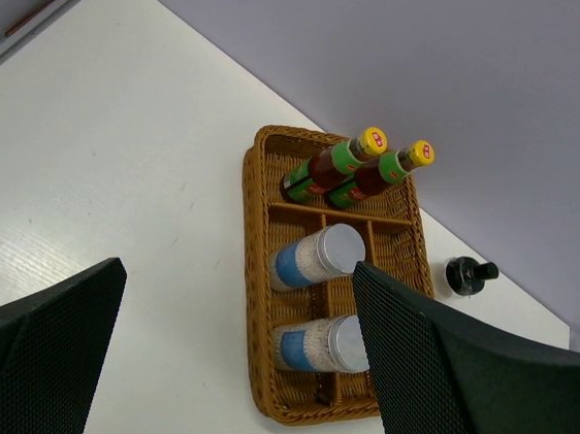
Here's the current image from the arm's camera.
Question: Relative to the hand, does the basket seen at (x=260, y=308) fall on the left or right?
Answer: right

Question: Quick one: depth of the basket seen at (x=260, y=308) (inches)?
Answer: 19.6

